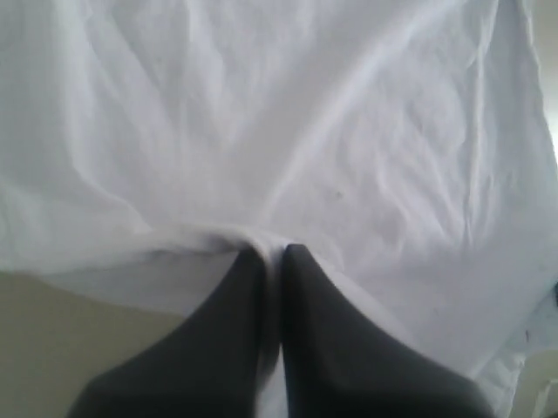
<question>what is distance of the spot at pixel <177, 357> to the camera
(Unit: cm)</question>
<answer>6.4 centimetres</answer>
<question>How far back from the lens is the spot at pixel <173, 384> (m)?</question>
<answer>0.055 metres</answer>
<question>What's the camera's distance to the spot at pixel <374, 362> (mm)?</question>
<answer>64 millimetres</answer>
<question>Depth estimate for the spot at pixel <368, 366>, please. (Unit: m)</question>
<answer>0.062 metres</answer>
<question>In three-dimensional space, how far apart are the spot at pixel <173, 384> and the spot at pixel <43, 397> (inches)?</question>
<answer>6.6 inches</answer>
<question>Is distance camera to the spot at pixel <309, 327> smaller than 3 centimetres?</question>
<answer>no</answer>
